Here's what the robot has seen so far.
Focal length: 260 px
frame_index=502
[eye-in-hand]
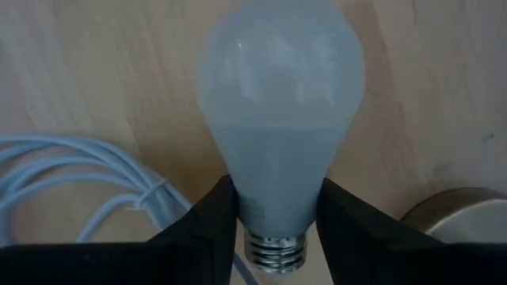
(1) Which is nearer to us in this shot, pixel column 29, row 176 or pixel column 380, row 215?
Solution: Pixel column 380, row 215
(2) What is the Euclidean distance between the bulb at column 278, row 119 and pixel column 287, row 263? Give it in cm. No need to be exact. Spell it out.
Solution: Five centimetres
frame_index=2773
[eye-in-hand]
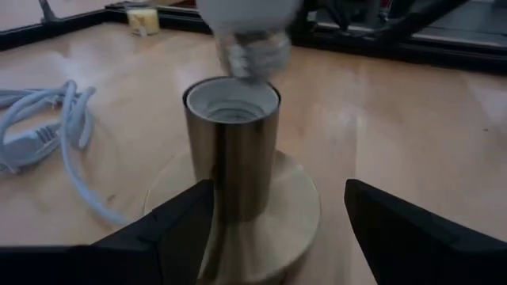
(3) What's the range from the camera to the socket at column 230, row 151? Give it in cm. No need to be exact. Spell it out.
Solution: Ten centimetres
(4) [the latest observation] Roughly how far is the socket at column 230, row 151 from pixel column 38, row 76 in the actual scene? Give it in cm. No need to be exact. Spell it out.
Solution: Thirty-three centimetres
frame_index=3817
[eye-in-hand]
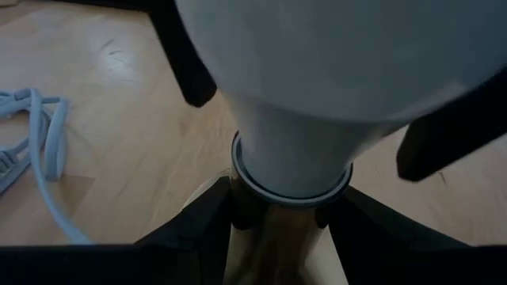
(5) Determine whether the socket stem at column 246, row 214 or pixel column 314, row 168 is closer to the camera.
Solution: Pixel column 314, row 168
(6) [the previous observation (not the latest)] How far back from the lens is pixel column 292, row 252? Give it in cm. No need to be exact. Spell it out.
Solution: Thirteen centimetres
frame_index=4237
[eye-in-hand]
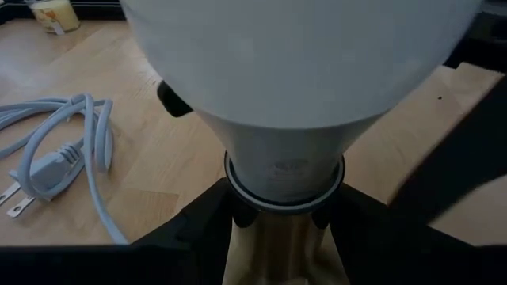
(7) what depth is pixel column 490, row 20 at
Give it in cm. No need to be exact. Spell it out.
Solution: Eight centimetres
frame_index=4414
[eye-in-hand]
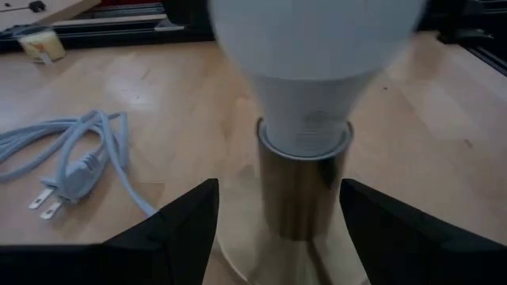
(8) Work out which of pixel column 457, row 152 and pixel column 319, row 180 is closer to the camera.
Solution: Pixel column 319, row 180
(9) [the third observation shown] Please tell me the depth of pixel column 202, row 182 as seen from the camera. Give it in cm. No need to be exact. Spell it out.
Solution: Seventeen centimetres
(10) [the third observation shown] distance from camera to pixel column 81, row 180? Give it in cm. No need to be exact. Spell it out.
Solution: Sixteen centimetres
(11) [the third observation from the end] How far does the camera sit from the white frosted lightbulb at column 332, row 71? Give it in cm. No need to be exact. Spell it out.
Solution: Four centimetres
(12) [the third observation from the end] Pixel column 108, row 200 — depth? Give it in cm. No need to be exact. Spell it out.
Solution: Sixteen centimetres
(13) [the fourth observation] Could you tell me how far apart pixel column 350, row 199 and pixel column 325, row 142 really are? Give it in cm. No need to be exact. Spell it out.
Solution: Four centimetres
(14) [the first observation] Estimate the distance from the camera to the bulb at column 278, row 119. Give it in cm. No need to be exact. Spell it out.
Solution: Nine centimetres
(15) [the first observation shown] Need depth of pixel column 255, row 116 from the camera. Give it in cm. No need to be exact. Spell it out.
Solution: Nine centimetres
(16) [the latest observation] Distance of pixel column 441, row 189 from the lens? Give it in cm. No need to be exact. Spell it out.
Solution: Eighteen centimetres
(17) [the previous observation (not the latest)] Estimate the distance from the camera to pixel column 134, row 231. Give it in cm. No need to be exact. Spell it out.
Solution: Fifteen centimetres
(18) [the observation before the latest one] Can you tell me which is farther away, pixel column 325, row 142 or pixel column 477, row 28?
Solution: Pixel column 477, row 28
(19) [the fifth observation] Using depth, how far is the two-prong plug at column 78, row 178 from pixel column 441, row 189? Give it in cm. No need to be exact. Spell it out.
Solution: Twenty-six centimetres
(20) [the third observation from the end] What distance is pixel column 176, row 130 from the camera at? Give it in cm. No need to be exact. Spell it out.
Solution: Twenty-one centimetres
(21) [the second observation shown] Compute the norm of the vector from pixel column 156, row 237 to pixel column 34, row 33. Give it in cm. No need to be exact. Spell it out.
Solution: Fifty centimetres
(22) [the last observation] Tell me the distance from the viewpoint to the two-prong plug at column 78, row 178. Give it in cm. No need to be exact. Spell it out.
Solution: Nineteen centimetres
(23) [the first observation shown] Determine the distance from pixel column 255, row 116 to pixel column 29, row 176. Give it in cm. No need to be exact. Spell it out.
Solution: Twelve centimetres
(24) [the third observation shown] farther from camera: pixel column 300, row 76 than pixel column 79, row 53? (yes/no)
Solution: No
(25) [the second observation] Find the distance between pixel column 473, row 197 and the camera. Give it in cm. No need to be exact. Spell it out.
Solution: Eighteen centimetres
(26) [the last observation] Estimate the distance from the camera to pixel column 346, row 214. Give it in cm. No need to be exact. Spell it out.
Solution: Ten centimetres
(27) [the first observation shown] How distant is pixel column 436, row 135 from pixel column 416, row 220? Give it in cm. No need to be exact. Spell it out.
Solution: Four centimetres
